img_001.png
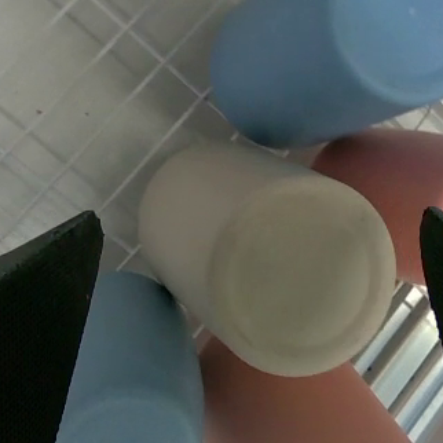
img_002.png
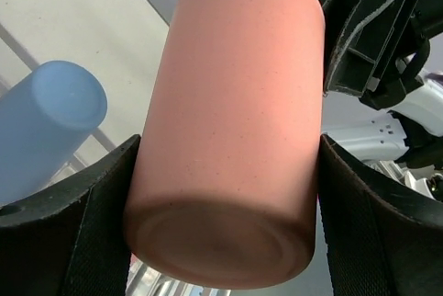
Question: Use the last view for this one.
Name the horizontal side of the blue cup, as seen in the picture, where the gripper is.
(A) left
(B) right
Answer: B

